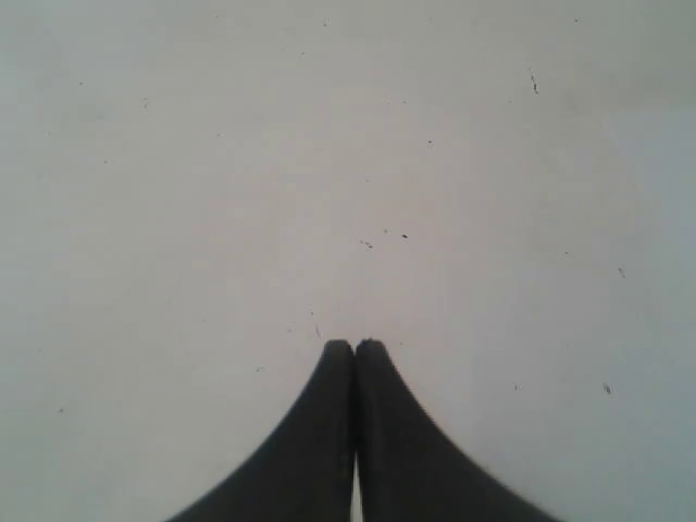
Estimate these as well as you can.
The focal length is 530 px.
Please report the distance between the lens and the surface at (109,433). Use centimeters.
The depth is 24.1 cm.
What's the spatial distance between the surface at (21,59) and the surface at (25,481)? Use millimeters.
About 423 mm apart.
